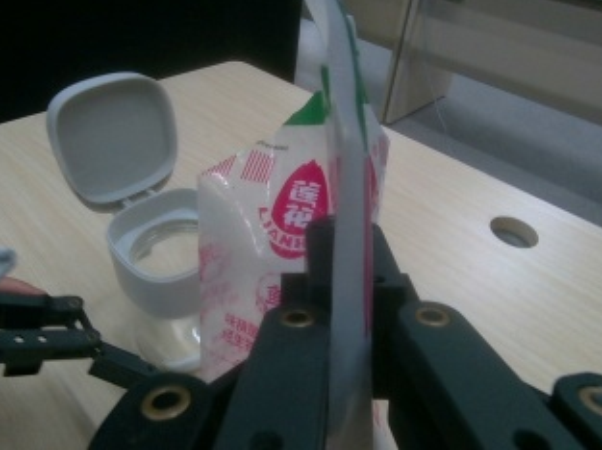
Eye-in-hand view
Check whether the width of the lid located at (112, 122) is under 10cm. True or false?
true
Estimate the distance between the camera and the lid located at (112, 122).
24.5cm
